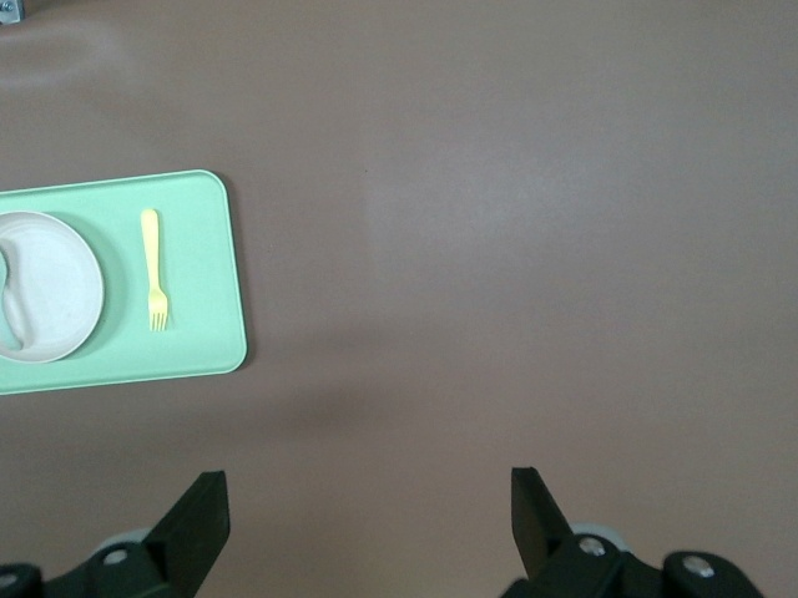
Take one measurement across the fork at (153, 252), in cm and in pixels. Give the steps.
Real size ≈ 16.0 cm
Opposite edges: (150, 208), (160, 330)
Size in pixels = √((160 - 150)² + (330 - 208)²) = 122 px
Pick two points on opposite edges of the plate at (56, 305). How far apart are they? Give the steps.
Real size ≈ 18.9 cm
Opposite edges: (52, 217), (52, 361)
Size in pixels = 361 - 217 = 144 px
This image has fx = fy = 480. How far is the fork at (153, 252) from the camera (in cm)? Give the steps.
Distance = focal length × real size / size in pixels = 480 × 16.0 / 122 = 63.0 cm
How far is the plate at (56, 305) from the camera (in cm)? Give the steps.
Distance = focal length × real size / size in pixels = 480 × 18.9 / 144 = 63.0 cm
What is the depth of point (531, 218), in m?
0.61
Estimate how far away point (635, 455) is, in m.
0.64
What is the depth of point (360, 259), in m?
0.63
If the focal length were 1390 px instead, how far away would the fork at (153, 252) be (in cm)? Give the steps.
Distance = focal length × real size / size in pixels = 1390 × 16.0 / 122 = 182.3 cm
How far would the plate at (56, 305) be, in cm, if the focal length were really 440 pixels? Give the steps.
Distance = focal length × real size / size in pixels = 440 × 18.9 / 144 = 57.8 cm
